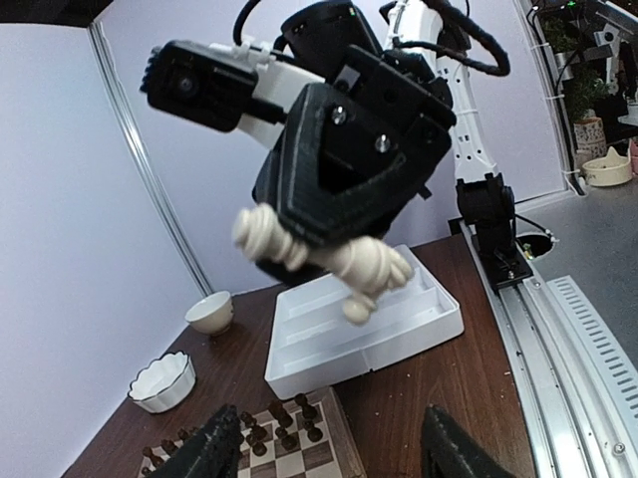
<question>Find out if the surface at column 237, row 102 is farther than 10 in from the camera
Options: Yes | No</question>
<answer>No</answer>
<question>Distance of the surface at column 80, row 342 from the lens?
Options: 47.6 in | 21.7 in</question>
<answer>21.7 in</answer>
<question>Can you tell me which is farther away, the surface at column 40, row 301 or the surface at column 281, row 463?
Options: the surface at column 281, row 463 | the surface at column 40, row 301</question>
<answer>the surface at column 40, row 301</answer>
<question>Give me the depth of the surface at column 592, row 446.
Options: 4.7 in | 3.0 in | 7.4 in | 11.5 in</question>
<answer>7.4 in</answer>
